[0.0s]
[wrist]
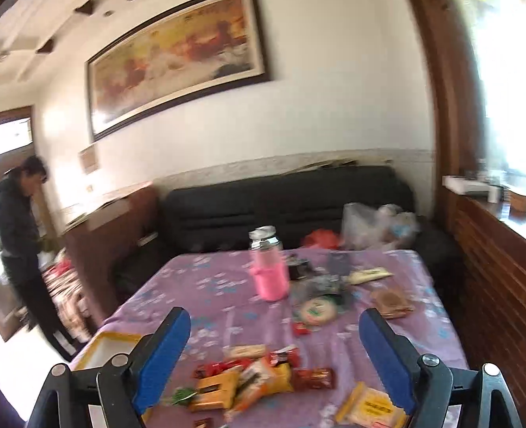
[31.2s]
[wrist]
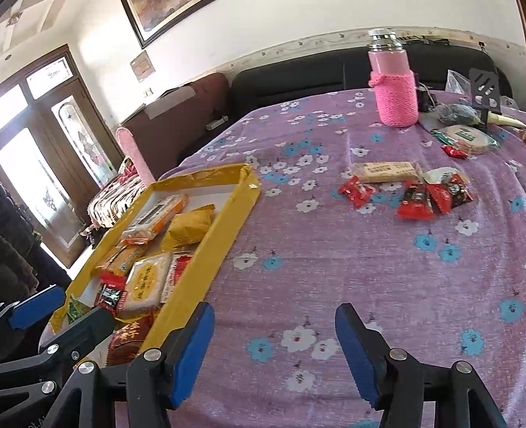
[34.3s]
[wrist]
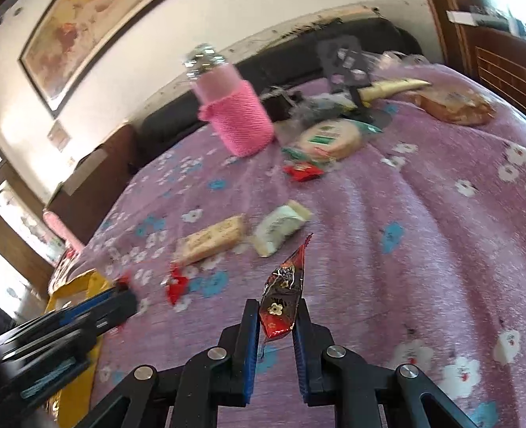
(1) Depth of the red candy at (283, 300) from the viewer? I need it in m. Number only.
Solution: 0.10
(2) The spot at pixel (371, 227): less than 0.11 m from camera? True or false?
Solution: false
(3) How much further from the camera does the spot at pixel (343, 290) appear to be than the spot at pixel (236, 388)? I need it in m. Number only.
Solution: 0.09
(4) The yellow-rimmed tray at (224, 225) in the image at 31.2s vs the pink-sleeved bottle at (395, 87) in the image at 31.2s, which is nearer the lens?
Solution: yellow-rimmed tray
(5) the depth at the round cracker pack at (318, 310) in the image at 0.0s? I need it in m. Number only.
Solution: 0.50
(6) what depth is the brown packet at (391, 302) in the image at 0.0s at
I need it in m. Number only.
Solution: 0.45
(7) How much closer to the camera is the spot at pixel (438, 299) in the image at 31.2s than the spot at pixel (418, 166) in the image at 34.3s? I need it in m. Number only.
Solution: 0.05
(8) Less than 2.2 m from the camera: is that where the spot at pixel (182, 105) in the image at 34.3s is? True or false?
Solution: true
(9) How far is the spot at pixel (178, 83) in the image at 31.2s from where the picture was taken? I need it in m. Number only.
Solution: 1.98
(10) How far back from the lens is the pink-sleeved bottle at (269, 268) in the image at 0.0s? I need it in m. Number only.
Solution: 0.58
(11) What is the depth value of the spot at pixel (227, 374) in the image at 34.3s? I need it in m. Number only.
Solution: 0.06
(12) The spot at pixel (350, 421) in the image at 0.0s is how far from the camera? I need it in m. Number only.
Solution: 0.25
